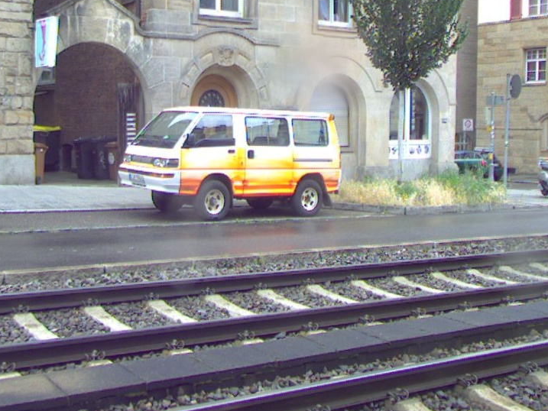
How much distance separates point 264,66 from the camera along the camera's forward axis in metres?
19.6

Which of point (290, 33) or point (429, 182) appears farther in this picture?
point (290, 33)

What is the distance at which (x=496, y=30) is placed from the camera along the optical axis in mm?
41659

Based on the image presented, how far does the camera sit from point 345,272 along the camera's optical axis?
8679 millimetres

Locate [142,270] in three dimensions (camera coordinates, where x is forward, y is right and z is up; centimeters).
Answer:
(792, -141, -67)

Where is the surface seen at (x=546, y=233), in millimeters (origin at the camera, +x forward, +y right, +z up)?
(12611, 4207, -391)

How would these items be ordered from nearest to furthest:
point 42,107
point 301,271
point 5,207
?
point 301,271, point 5,207, point 42,107

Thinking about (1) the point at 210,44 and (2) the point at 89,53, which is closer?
(1) the point at 210,44

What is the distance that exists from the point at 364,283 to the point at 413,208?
8.01 meters

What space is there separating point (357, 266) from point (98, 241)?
10.9 feet

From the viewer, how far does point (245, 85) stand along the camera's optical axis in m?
19.6

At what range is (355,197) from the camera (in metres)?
16.2

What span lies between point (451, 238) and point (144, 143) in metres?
5.33

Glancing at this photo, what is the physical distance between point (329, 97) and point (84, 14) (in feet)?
26.4

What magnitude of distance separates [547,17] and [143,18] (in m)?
27.9

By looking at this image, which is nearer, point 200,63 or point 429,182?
point 429,182

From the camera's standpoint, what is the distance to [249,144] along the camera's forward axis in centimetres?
1368

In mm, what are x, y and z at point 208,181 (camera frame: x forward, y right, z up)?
(13262, -1192, 415)

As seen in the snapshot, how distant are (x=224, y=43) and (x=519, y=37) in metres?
26.4

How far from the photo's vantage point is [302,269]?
28.0 ft

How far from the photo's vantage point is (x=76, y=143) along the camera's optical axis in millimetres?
18914

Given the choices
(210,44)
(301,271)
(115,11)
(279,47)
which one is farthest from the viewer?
(279,47)

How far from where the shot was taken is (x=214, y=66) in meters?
19.1
